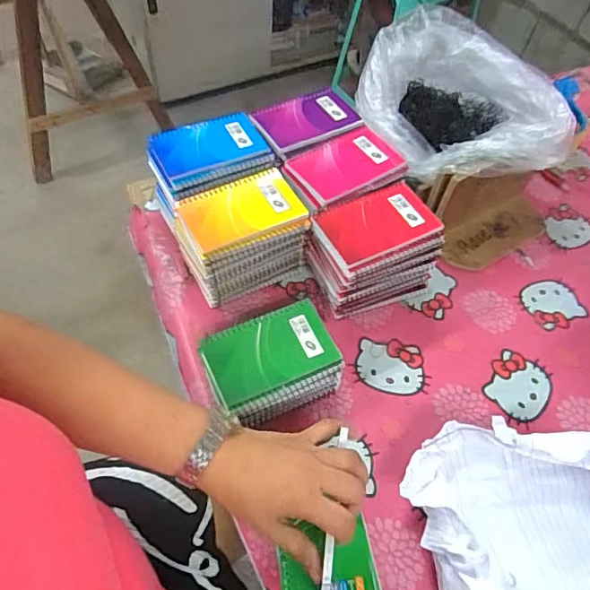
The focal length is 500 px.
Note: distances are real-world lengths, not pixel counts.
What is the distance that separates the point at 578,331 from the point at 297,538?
467 millimetres

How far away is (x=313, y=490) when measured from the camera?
0.375m

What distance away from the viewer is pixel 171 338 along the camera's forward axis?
2.107 ft

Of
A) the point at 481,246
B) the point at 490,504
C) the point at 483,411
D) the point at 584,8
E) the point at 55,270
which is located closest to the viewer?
the point at 490,504

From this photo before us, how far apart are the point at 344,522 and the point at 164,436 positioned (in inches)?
5.94

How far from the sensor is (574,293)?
26.67 inches

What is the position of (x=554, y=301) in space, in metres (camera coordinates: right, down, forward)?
(0.347, 0.009, 0.666)

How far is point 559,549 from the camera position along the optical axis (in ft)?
1.645

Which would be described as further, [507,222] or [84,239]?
[84,239]

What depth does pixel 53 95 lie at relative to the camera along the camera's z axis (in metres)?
1.828

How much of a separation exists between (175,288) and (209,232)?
0.130 meters

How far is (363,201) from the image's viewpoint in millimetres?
594

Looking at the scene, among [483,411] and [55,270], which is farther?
[55,270]

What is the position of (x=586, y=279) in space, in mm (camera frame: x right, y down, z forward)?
(407, -22, 695)

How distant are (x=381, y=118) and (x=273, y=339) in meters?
0.350

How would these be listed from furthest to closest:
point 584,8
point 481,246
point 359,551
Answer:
point 584,8, point 481,246, point 359,551

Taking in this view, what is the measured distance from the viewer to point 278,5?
1.872 m

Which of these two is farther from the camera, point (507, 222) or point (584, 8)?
point (584, 8)

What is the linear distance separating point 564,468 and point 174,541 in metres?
0.404

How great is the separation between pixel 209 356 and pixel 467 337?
0.325m

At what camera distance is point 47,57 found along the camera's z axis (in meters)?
1.832

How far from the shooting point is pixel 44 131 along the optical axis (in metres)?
1.536

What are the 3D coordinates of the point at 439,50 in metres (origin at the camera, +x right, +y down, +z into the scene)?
(0.219, -0.369, 0.753)
